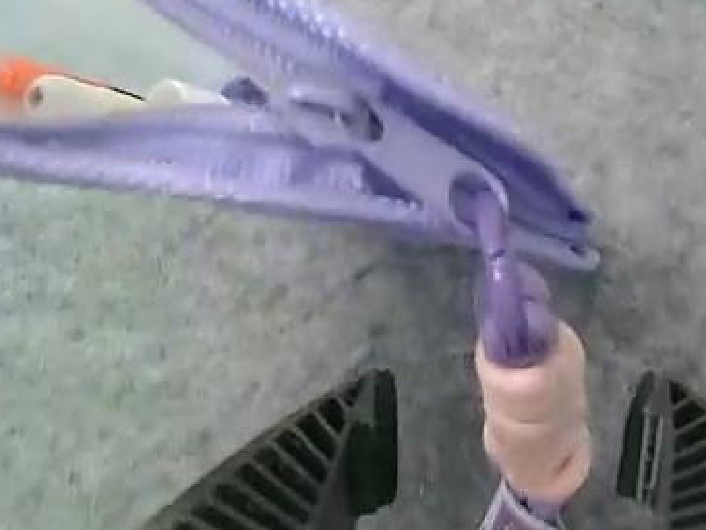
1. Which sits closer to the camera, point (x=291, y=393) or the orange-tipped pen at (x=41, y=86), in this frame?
The orange-tipped pen at (x=41, y=86) sits closer.
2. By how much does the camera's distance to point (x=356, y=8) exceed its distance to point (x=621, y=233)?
Something like 9.8 cm.
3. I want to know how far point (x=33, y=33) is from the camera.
It's roughly 41.8 cm from the lens.
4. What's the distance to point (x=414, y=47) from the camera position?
36.0 cm or so.
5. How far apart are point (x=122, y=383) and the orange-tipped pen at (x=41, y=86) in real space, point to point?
Best guess: 13.0 cm.
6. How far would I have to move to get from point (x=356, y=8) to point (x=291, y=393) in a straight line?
Roughly 18.6 cm in a straight line.
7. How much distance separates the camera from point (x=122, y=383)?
I'd estimate 29.5 cm.
